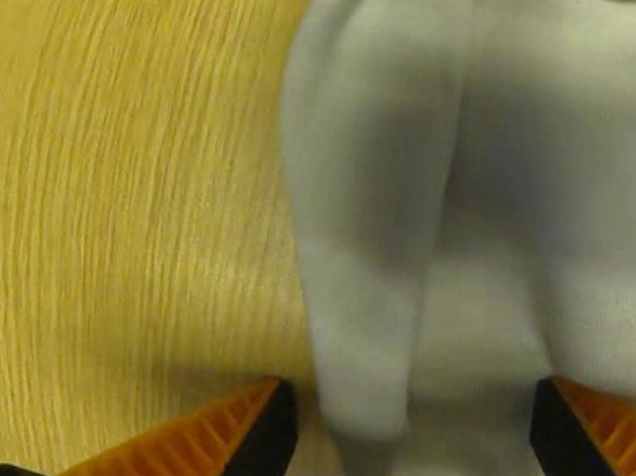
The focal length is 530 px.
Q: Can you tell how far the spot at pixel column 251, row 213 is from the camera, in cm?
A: The spot at pixel column 251, row 213 sits about 15.0 cm away.
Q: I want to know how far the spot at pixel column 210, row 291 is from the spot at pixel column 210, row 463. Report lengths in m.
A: It comes to 0.066 m.
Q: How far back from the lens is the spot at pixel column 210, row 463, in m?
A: Maybe 0.103 m.
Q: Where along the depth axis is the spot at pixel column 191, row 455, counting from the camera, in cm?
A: Its depth is about 10.6 cm.
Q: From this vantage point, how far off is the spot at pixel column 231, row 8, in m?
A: Roughly 0.139 m.
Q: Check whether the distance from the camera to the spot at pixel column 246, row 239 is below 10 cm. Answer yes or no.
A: no
